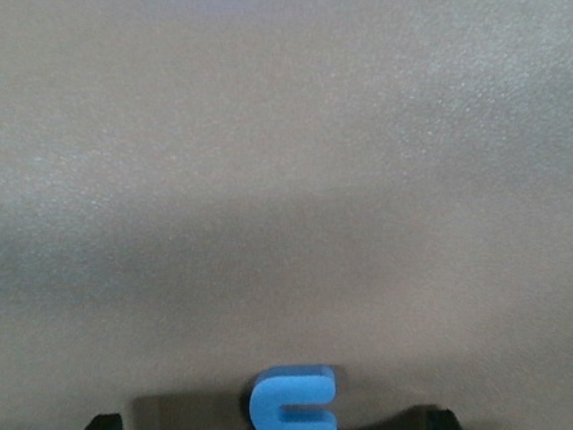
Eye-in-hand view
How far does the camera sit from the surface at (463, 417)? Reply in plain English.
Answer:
Looks like 14.4 centimeters.
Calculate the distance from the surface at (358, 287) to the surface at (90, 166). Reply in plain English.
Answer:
I'd say 8.3 centimeters.
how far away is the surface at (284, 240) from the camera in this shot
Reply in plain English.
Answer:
Depth: 14.4 centimeters.
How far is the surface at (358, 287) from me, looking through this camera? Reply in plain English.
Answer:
It's roughly 14.4 centimeters from the lens.
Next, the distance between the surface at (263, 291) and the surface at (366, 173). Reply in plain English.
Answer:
Around 4.4 centimeters, point to point.
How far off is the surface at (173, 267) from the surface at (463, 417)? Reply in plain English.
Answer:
The distance is about 9.5 centimeters.
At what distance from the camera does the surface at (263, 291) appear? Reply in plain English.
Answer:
Somewhere near 14.6 centimeters.
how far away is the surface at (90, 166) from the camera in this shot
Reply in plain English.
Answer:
14.7 centimeters.
